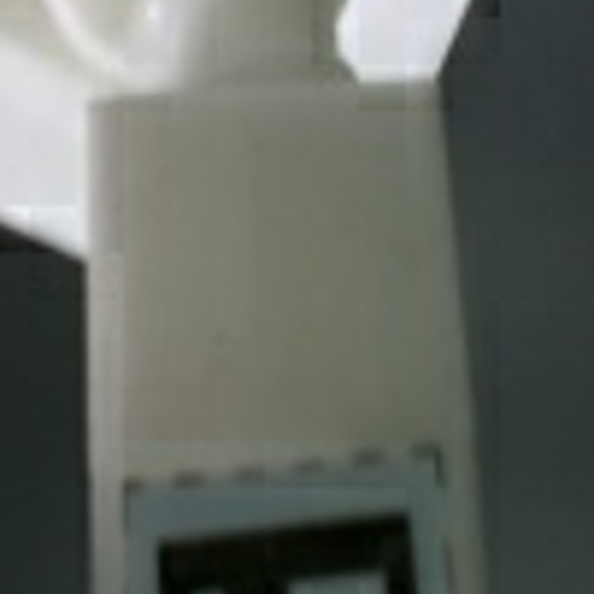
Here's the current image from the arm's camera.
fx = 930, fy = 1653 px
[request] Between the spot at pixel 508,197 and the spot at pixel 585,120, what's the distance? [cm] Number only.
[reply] 1.9
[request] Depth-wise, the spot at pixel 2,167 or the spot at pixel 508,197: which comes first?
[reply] spot at pixel 2,167
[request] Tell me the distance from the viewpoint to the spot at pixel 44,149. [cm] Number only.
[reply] 16.6
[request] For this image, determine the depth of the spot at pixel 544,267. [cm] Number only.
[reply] 22.8
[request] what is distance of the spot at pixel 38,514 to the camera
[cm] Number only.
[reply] 26.2
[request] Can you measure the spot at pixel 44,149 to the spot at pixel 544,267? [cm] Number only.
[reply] 12.2
